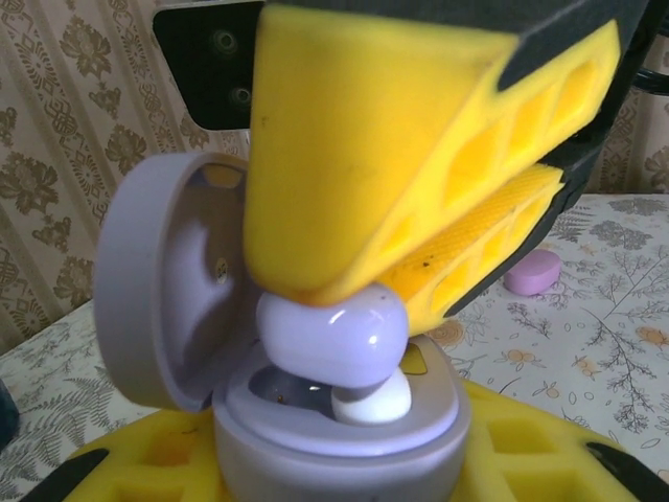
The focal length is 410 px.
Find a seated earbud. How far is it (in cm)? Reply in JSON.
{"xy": [347, 345], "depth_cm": 5.0}
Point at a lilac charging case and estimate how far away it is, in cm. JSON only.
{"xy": [178, 297], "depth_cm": 6.5}
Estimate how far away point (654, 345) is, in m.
0.309
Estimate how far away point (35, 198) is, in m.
0.483
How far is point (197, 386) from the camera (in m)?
0.061
